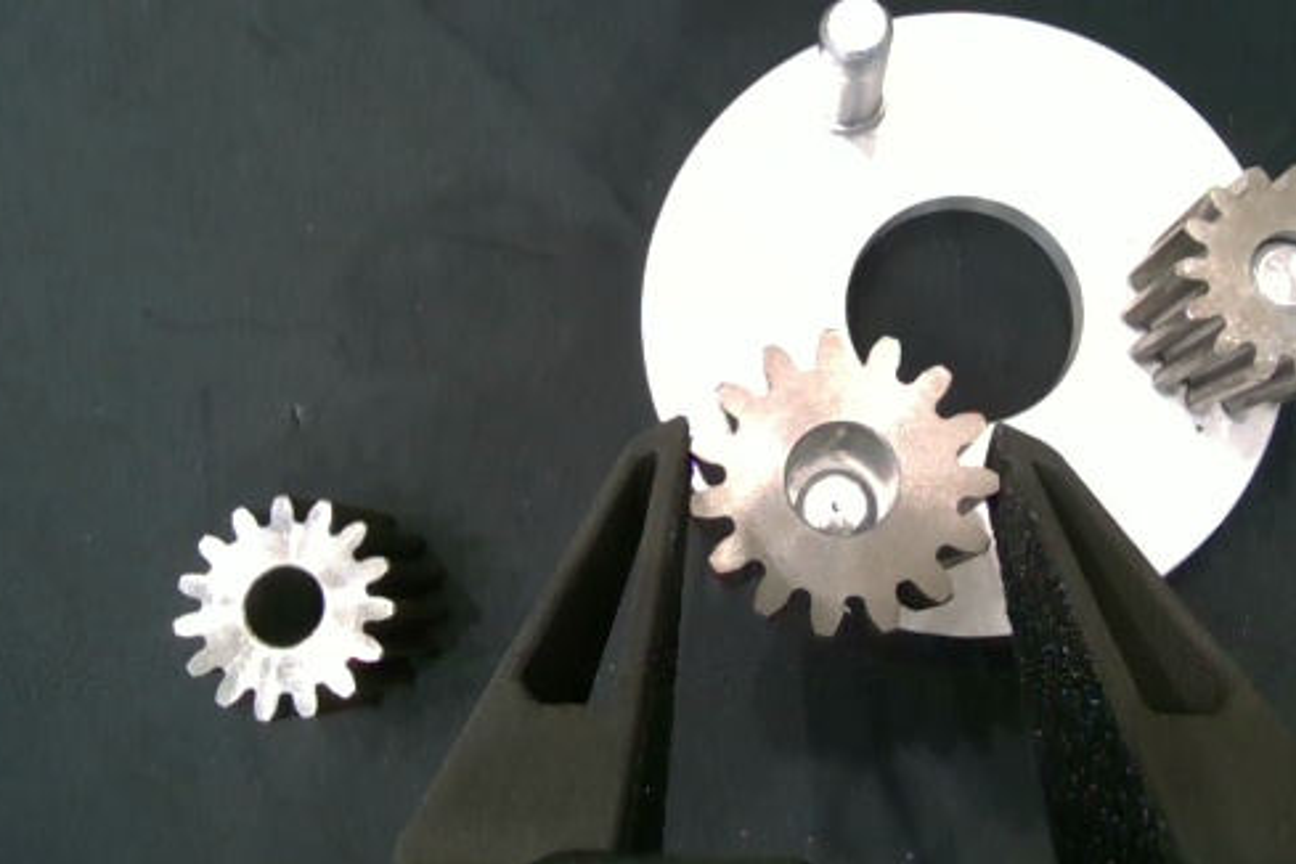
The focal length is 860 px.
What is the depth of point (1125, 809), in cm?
7.5
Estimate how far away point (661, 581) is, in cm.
8.9
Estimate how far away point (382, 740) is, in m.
0.182
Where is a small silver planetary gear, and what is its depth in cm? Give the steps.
Pixel: (284, 610)
Edges: (272, 715), (296, 521)
Size in the image = √((296 - 272)² + (715 - 521)²) = 195 px
True size ≈ 3.7 cm
Depth = focal length × true size / size in the image = 860 × 3.7 / 195 = 16.3 cm
